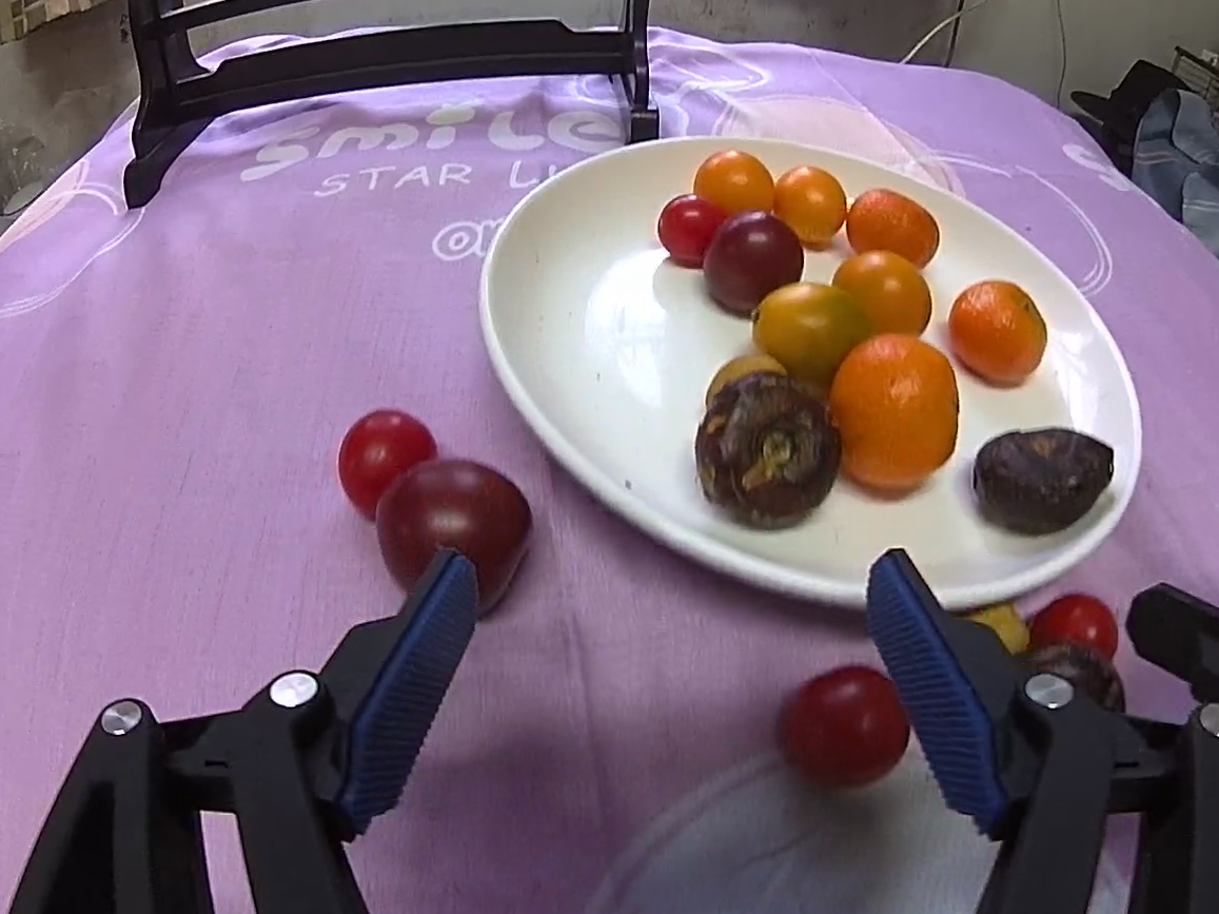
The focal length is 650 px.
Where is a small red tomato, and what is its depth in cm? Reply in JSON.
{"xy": [689, 228], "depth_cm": 25.9}
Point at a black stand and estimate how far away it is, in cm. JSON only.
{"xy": [399, 65], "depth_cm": 36.2}
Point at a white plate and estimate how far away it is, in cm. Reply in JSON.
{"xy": [595, 334], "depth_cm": 23.7}
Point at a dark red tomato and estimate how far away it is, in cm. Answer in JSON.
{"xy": [453, 529], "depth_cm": 14.8}
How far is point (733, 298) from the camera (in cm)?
24.6
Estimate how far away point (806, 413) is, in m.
0.174
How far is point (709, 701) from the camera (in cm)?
15.4
